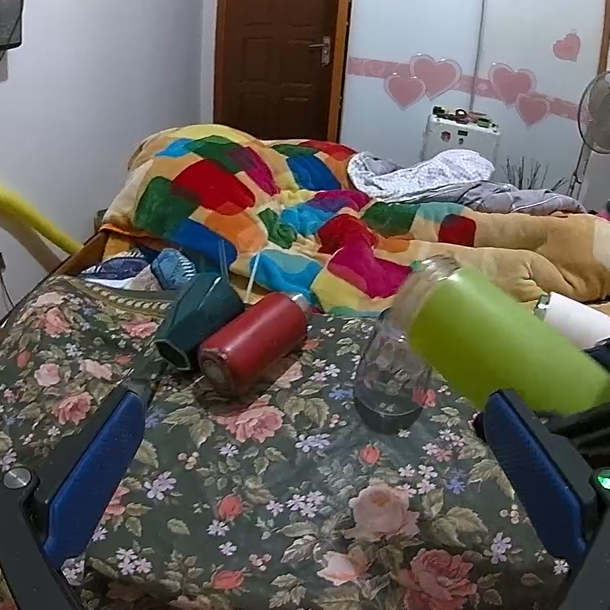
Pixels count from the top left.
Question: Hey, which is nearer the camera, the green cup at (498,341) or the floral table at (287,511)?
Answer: The green cup is closer to the camera.

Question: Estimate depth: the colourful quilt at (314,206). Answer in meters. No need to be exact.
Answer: Somewhere near 0.95 meters.

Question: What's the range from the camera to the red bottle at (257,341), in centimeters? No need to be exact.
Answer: Somewhere near 37 centimeters.

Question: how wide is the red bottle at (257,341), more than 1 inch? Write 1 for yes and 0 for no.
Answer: 1

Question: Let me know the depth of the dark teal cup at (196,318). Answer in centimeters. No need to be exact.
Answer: The camera is 38 centimeters from the dark teal cup at (196,318).

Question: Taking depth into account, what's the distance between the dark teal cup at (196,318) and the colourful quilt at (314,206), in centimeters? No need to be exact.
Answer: I get 62 centimeters.

